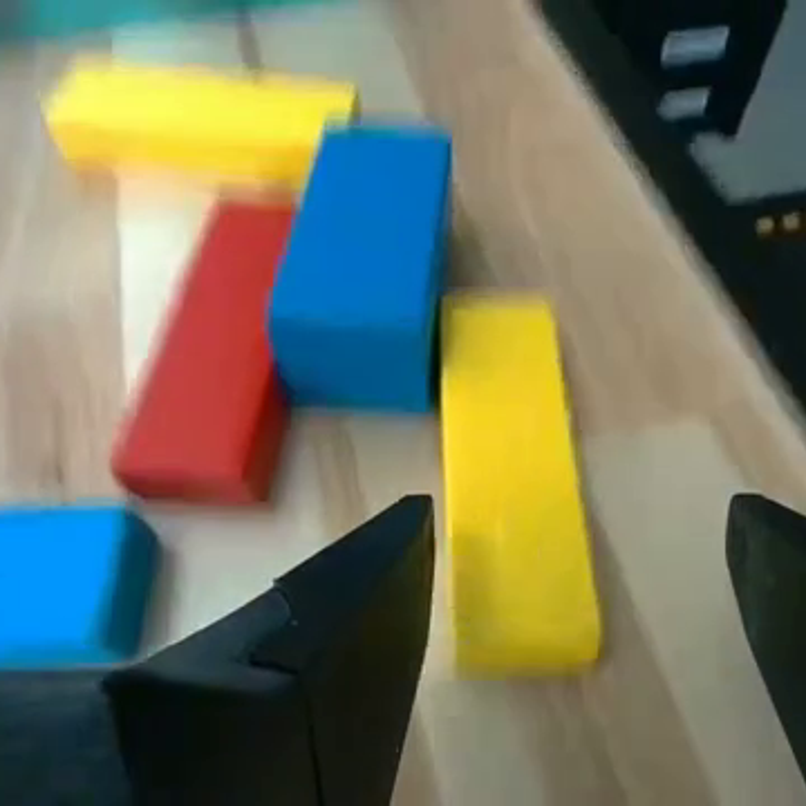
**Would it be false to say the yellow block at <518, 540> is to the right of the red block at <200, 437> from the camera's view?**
no

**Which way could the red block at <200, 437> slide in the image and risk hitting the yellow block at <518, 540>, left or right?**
right

